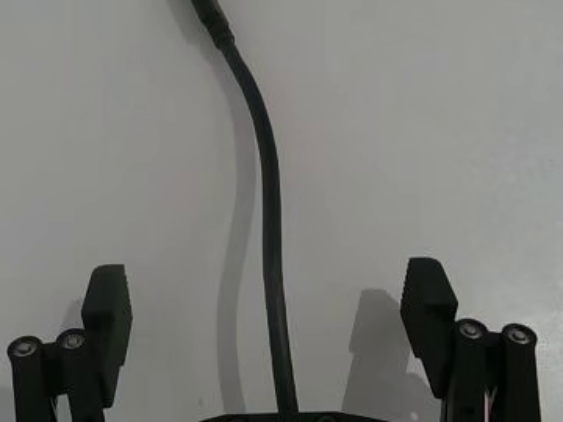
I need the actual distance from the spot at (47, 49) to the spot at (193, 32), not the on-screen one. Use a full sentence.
The actual distance between the spot at (47, 49) and the spot at (193, 32) is close to 5.0 cm.
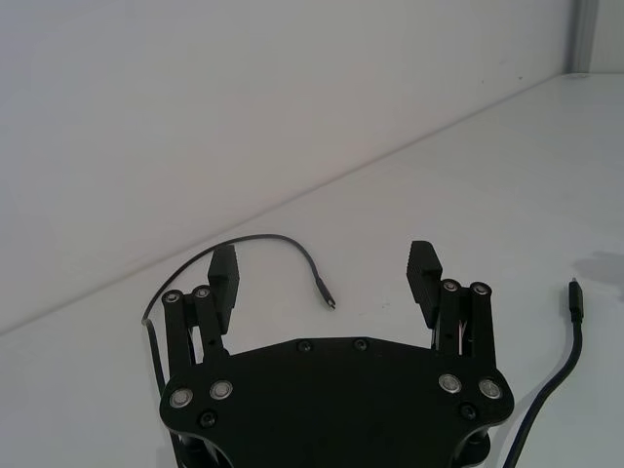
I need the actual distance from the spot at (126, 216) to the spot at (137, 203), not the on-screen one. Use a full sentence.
The actual distance between the spot at (126, 216) and the spot at (137, 203) is close to 2.0 cm.
